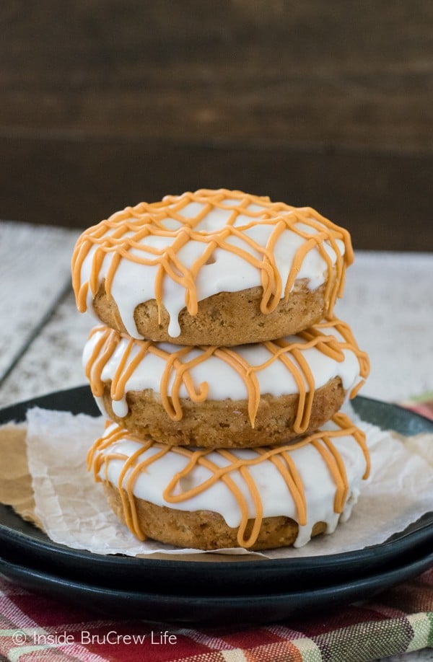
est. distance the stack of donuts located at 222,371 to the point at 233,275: 2.8 cm
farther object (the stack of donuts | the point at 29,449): The point at 29,449
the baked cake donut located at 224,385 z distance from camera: 37.2 cm
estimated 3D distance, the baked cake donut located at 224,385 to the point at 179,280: 3.3 cm
